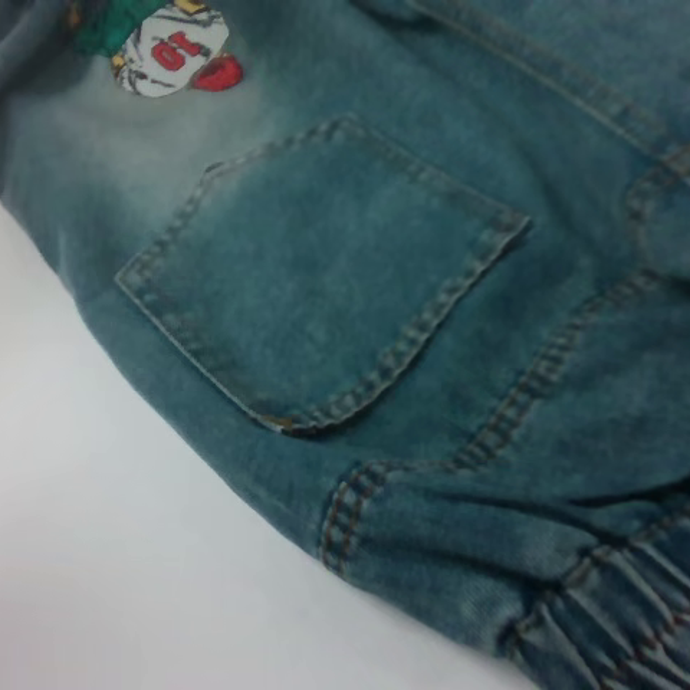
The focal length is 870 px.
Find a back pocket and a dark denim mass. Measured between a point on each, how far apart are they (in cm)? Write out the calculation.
Back pocket: pixel (318, 255), depth ≈ 32.4 cm
Dark denim mass: pixel (456, 281), depth ≈ 29.4 cm
Difference across the image ≈ 5.0 cm
Depth difference = 32.4 − 29.4 = 3.0 cm
Straight-line distance = √(difference across the image² + depth difference²) = √(5.0² + 3.0²) = 5.8 cm
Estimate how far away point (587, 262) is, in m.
0.279
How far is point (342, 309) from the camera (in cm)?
30.5
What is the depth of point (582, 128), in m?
0.307
